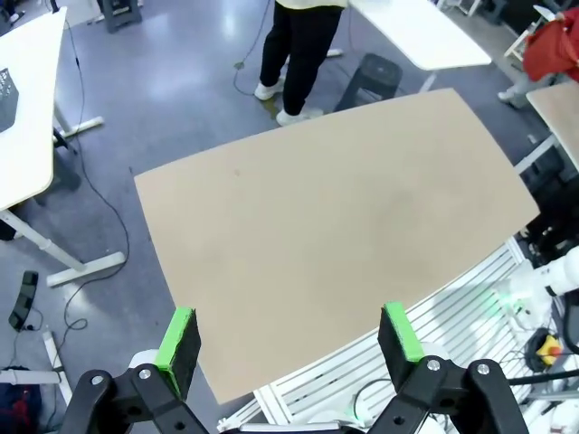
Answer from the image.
Would you say the bare beige table seen at (344, 208) sits under 70 inches away from the camera? Answer yes or no. -> Yes
Compare the depth of point (294, 311) and point (123, 307); which is closer to the camera? -> Point (294, 311)
How far away from the viewer does point (445, 328) sit? -> 34 inches
From the viewpoint of this shot, is point (298, 295) under 40 inches away? Answer yes or no. -> Yes
How far does point (241, 193) lie from the point of view of this shot? -> 32 inches
Depth reading at point (412, 19)? -> 52 inches
